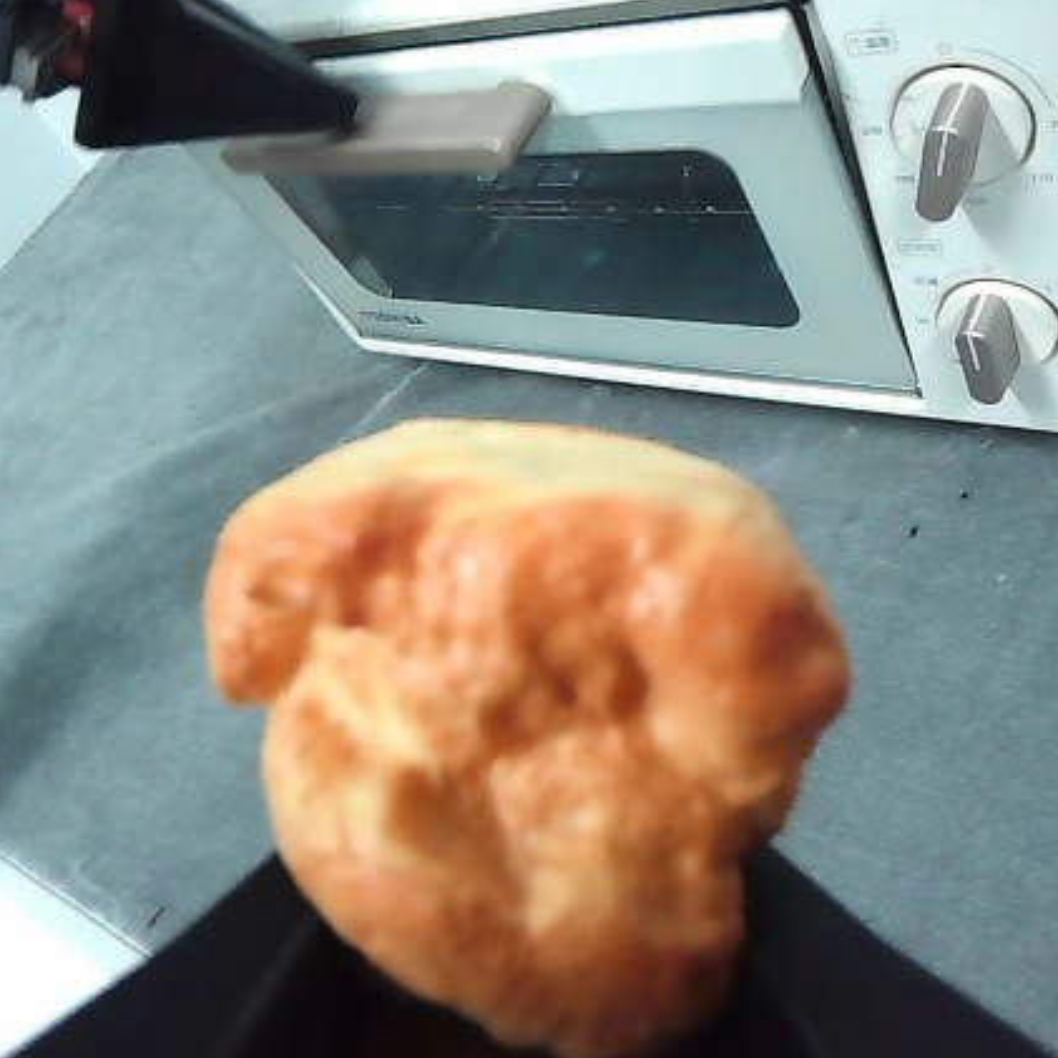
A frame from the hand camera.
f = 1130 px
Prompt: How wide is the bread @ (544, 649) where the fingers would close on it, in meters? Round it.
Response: Approximately 0.05 m.

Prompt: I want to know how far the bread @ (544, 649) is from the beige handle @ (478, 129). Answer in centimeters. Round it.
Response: It's about 30 cm.

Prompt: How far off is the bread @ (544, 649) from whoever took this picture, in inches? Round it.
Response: It's roughly 3 in from the lens.

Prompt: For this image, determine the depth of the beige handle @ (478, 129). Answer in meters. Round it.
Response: Looks like 0.35 m.

